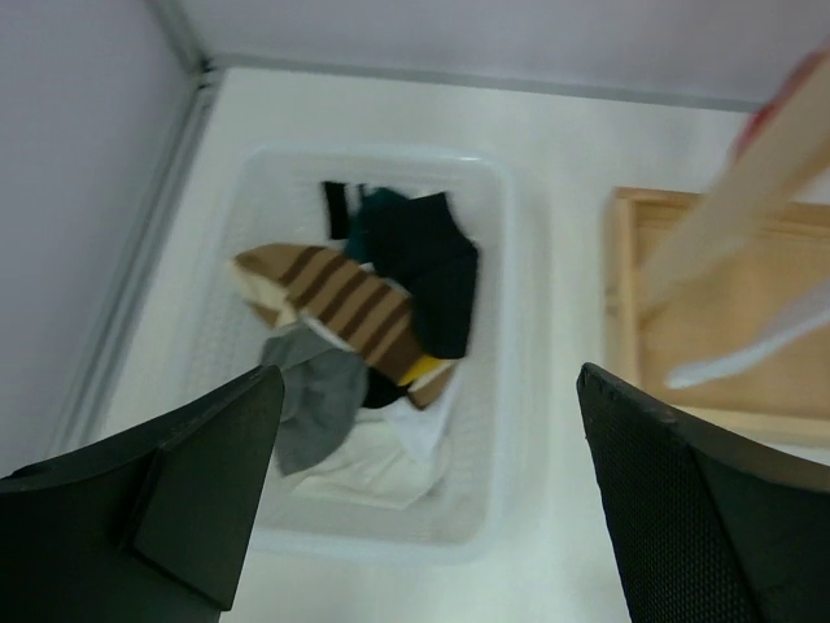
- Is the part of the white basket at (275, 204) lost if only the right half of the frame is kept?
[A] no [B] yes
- B
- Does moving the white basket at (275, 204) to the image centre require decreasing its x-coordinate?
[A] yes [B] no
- B
